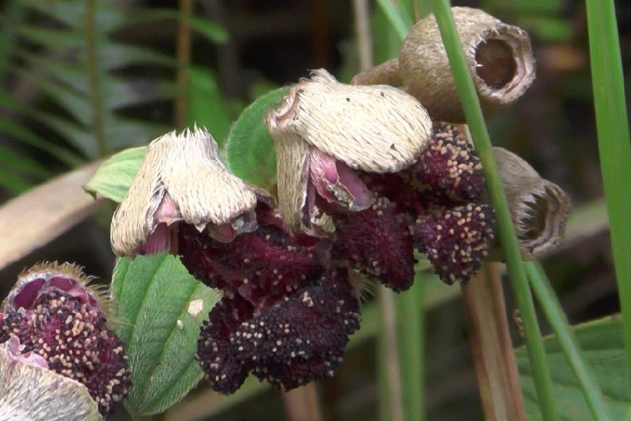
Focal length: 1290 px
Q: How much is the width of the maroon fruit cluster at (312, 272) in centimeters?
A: 1.3 cm
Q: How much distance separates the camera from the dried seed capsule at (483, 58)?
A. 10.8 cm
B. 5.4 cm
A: A.
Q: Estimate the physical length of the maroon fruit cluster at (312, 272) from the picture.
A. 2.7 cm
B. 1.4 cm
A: A.
